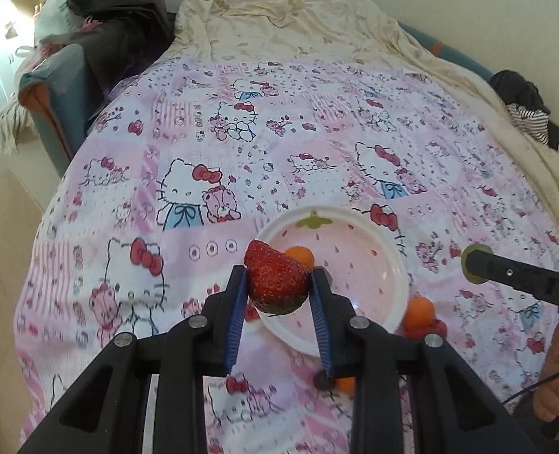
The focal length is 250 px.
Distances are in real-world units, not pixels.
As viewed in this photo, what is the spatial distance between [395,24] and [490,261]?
1476mm

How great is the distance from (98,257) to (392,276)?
0.366 meters

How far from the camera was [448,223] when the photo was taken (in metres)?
0.350

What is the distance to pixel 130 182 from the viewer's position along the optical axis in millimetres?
298

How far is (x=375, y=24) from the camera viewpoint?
0.961m

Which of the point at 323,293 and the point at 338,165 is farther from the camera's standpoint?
the point at 338,165

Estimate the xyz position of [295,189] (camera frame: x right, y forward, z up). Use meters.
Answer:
(0.023, 0.359, 0.054)

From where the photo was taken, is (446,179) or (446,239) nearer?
(446,239)

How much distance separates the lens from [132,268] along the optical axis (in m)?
0.245

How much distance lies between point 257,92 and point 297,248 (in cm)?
40.8

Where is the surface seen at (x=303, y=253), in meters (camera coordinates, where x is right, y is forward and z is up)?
(0.026, 0.275, -0.030)

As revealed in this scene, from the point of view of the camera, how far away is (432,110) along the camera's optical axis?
0.598m

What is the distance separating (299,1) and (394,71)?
27.25 inches

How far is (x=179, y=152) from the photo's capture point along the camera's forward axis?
0.368 meters

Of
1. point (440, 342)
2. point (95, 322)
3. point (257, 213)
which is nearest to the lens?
point (440, 342)

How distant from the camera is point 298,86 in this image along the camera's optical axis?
556 millimetres

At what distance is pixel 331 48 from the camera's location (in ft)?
2.893

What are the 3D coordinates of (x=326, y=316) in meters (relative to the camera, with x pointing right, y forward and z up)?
(0.017, 0.085, -0.032)

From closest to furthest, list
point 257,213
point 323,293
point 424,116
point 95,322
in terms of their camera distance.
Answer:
1. point 323,293
2. point 95,322
3. point 257,213
4. point 424,116

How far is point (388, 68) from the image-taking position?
0.803 meters

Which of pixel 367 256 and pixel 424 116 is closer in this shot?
pixel 367 256

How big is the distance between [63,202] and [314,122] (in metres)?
0.468

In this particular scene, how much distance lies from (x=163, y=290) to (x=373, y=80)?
0.817 metres
